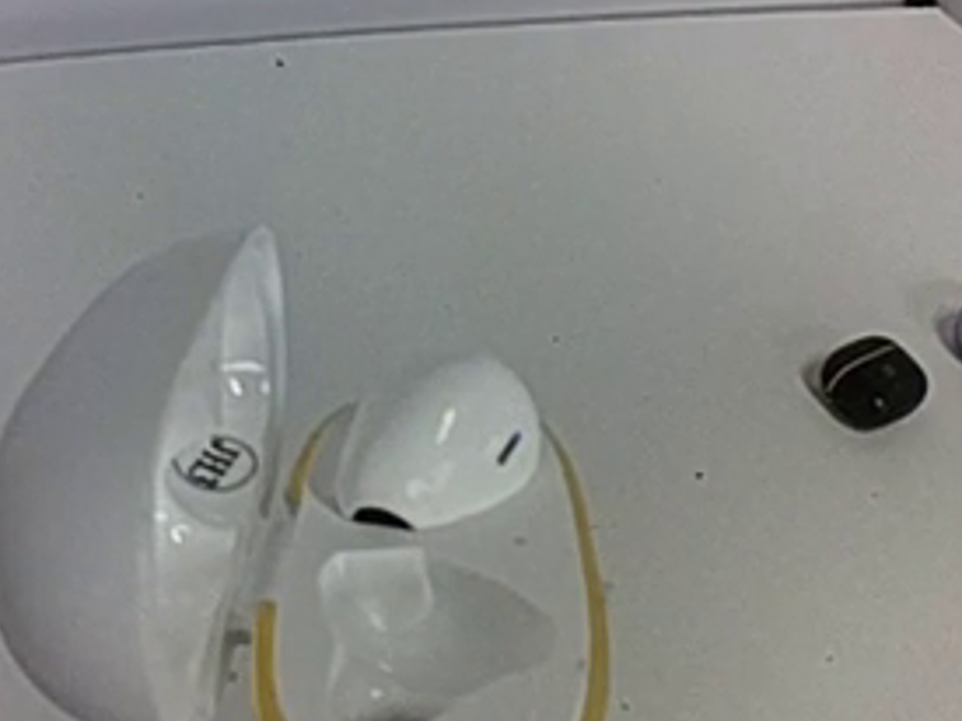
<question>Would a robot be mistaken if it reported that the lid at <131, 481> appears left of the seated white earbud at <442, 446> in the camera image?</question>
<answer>no</answer>
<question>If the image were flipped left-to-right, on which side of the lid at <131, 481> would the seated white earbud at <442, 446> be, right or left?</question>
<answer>left</answer>
